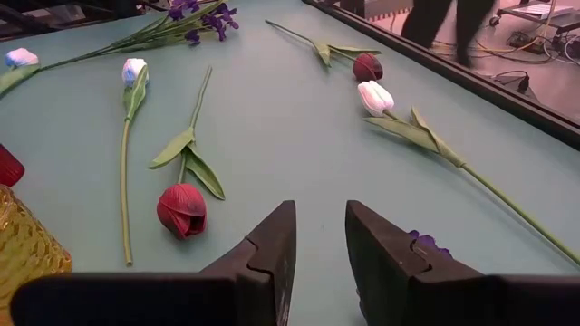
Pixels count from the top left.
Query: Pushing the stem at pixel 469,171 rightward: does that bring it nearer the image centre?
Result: no
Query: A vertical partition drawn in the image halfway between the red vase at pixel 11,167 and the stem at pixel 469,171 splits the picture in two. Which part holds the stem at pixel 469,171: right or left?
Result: right
